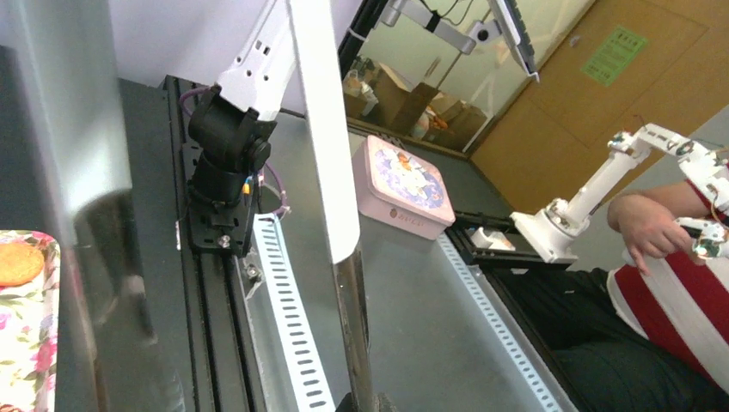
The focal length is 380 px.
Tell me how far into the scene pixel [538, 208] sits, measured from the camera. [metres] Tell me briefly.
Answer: The depth of pixel [538, 208] is 3.14 m.
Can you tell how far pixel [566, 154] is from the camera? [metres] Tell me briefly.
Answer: Pixel [566, 154] has a depth from the camera of 3.02 m.
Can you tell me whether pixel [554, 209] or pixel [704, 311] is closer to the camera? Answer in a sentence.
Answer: Looking at pixel [554, 209] and pixel [704, 311], the camera sits closer to pixel [704, 311].
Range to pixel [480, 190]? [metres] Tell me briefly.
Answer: The picture puts pixel [480, 190] at a depth of 3.34 m.
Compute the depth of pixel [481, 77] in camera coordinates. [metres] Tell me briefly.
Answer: The z-distance from the camera to pixel [481, 77] is 3.37 m.
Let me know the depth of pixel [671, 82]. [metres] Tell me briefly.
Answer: Pixel [671, 82] appears at a camera distance of 2.50 m.
